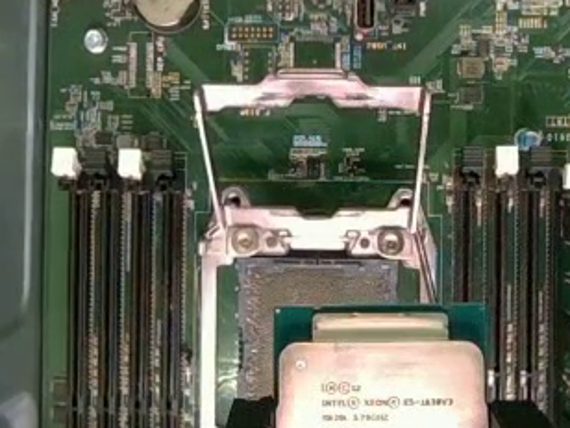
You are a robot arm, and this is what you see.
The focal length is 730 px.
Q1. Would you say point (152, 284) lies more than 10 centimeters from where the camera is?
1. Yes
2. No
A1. 1

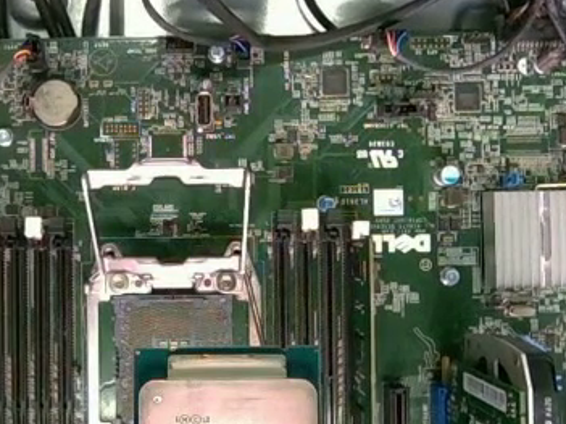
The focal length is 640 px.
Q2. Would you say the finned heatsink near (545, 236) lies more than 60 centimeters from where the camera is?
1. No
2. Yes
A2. 1

